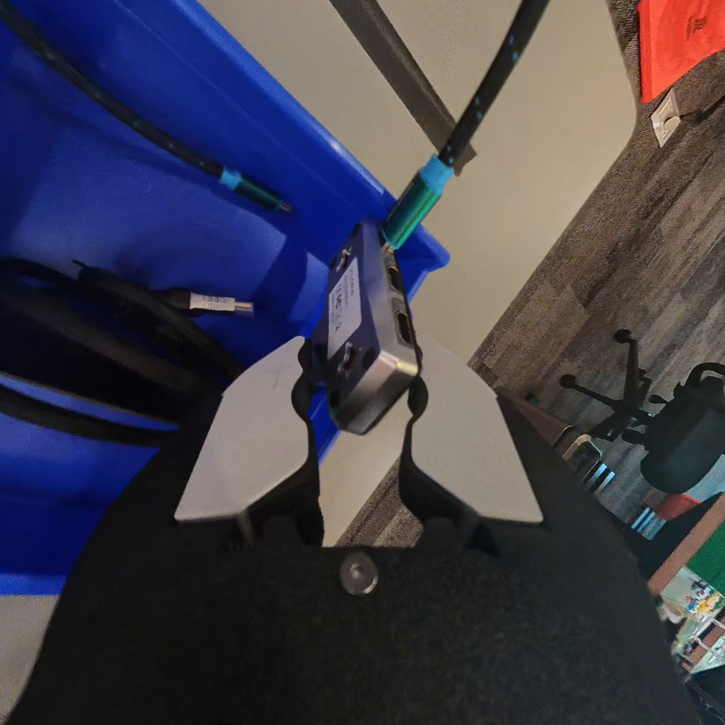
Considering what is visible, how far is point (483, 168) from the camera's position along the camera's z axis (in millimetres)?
253

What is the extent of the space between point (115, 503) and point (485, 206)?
12.09 inches

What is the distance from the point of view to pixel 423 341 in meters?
0.121

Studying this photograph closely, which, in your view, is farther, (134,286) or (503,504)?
(134,286)

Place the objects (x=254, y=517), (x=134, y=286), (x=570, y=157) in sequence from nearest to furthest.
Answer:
(x=254, y=517), (x=134, y=286), (x=570, y=157)

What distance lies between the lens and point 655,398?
1.378 m

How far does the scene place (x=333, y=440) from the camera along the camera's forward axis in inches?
6.42

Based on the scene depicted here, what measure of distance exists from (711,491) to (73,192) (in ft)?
15.542

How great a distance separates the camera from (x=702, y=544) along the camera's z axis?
32.87 inches

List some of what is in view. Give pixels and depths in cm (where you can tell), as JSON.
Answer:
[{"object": "grey HDMI switch", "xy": [363, 333], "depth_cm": 10.1}, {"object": "blue bin", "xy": [164, 129]}]

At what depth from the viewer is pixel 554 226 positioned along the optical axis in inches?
12.01

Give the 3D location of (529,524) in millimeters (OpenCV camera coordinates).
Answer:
(33, 32, 60)

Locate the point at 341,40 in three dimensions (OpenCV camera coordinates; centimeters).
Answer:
(-1.3, -19.8, 18.7)

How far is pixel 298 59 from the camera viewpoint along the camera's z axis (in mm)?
182

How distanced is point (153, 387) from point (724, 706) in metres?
3.268

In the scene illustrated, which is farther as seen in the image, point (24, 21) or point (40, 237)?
point (40, 237)

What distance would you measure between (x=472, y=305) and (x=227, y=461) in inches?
10.99

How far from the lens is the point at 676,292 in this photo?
1.651 meters
